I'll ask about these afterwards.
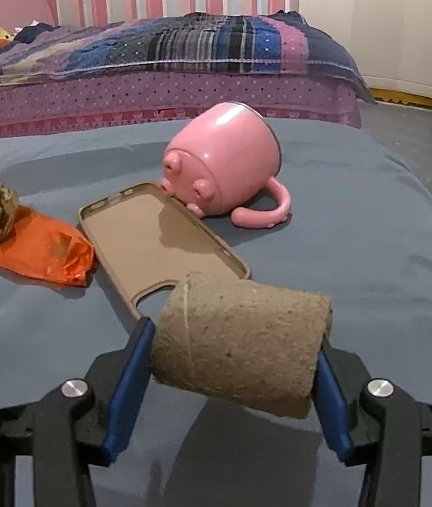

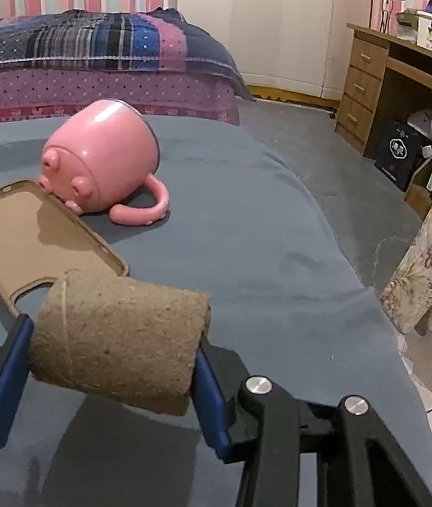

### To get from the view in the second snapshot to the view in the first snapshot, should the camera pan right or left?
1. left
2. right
1

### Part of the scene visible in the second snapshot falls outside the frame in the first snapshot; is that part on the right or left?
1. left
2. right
2

